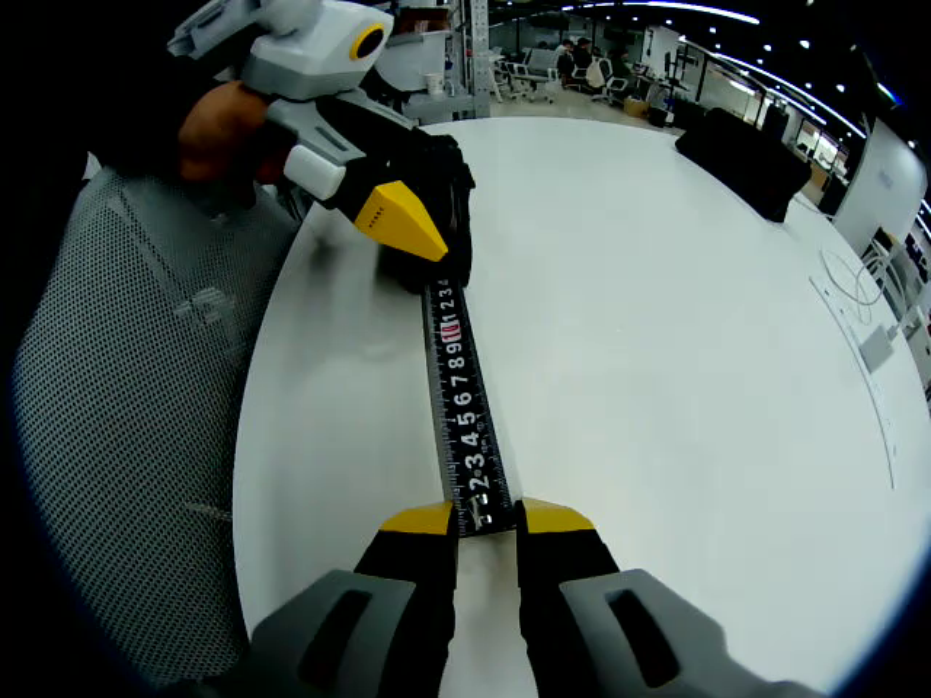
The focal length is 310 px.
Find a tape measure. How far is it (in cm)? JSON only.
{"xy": [467, 444], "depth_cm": 12.7}
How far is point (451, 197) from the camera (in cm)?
15.1
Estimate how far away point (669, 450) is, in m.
0.130
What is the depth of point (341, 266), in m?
0.214
